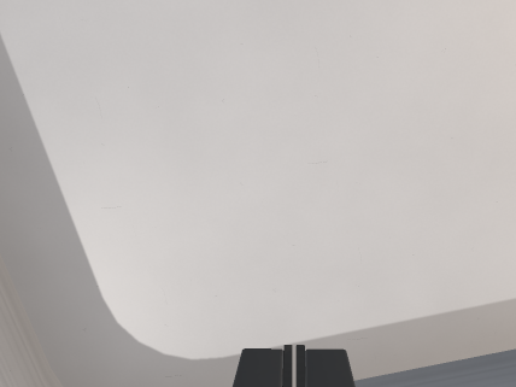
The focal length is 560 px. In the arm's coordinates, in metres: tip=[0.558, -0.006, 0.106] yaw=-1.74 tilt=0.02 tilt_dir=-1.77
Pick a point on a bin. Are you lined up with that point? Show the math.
Bin: at (294, 139)
Spot straight below the gripper: (288, 159)
Error right in the picture ≈ 0.003 m
Error up in the picture ≈ 0.008 m
Picture right, in the arm's axes = (cos(yaw), sin(yaw)) = (cos(-1.74), sin(-1.74)) = (-0.168, -0.986)
Picture up, in the arm's axes = (-sin(yaw), cos(yaw)) = (0.986, -0.168)
Move = error right × picture right + error up × picture up = 0.003 × (-0.168, -0.986) + 0.008 × (0.986, -0.168) = (0.007, -0.004) m
Target = tip + move = (0.558, -0.006) + (0.007, -0.004) = (0.565, -0.010) m
Length of the move = √(0.007² + (-0.004)²) = 0.008 m
Lined up (within 0.02 m)? 0.008 < 0.02, so yes
